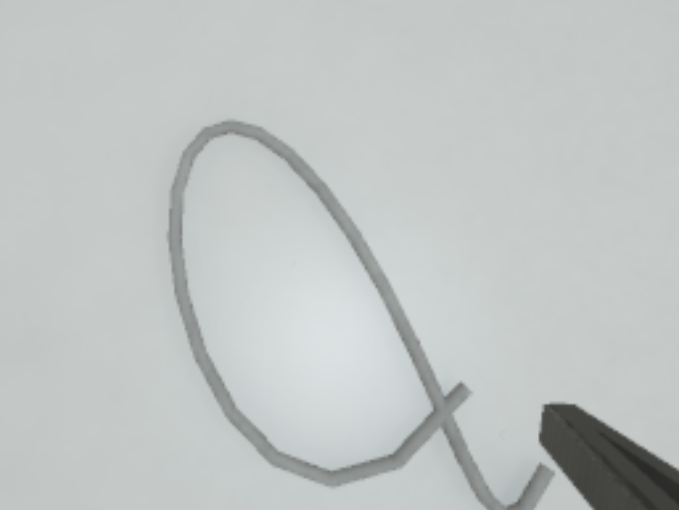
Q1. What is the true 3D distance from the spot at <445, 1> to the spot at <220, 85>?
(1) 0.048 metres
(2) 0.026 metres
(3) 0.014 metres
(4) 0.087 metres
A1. 4

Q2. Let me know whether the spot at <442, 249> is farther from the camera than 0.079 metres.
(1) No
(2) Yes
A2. 2

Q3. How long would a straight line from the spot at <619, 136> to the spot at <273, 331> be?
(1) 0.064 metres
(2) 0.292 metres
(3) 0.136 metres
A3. 3

